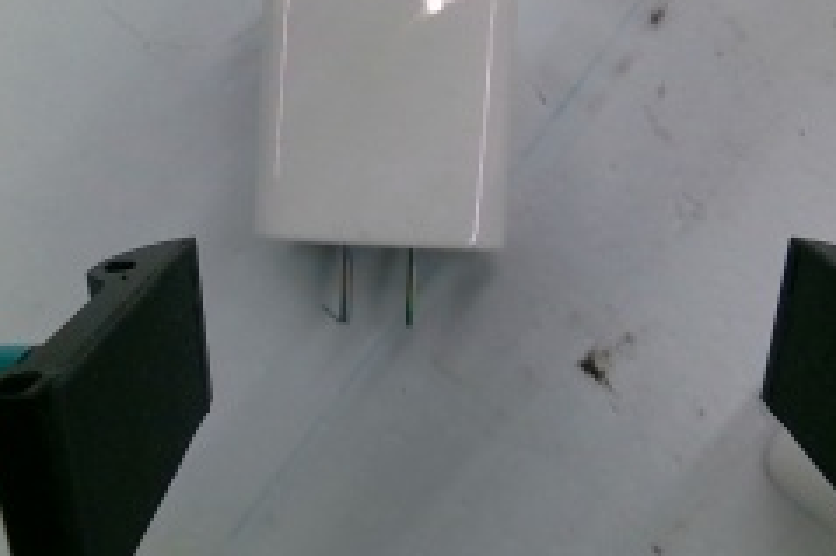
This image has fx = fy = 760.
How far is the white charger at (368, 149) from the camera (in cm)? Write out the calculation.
Real size ~ 4.4 cm
Endpoints: (259, 144), (503, 157)
Apparent size = sqrt((503 - 259)**2 + (157 - 144)**2) = 244 px
Depth = focal length * real size / apparent size = 760 * 4.4 / 244 = 13.7 cm
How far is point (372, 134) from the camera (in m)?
0.134
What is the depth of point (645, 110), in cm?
16.2
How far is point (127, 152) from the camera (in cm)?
16.2
